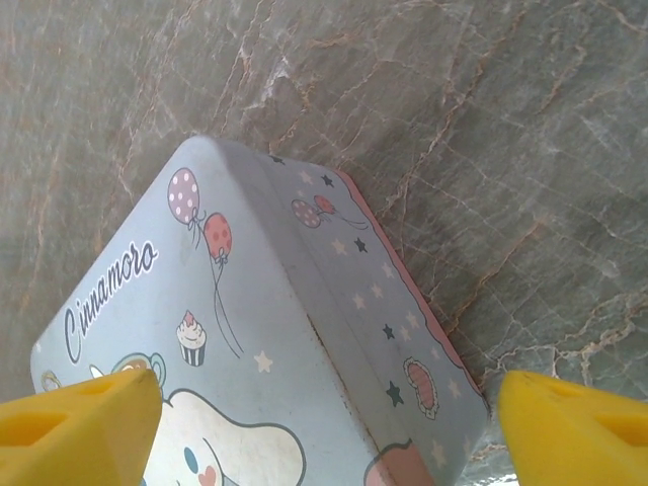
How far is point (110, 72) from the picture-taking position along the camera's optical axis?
0.952 ft

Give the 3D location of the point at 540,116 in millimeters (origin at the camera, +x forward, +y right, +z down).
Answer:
(132, 71, -41)

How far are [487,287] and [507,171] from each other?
0.042m

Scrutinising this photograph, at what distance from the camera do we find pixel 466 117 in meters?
0.146

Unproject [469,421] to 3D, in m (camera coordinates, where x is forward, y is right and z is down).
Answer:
(0.126, 0.045, 0.058)

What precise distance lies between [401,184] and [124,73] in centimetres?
23.3

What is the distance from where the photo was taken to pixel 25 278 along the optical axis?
397 millimetres

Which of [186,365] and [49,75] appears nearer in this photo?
[186,365]

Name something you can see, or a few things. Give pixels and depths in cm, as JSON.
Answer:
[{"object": "tin", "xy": [293, 334], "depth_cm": 9.9}]

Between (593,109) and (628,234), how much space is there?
0.040 m

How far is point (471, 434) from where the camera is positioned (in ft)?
0.403

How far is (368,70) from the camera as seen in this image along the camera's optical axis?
0.169 m

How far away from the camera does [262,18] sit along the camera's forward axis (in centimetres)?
20.2

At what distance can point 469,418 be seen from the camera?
0.417 ft

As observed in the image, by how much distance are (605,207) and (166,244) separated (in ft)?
0.457

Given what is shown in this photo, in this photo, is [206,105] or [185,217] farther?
[206,105]

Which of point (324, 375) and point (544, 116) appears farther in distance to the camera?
point (544, 116)

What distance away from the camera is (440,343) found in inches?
5.64
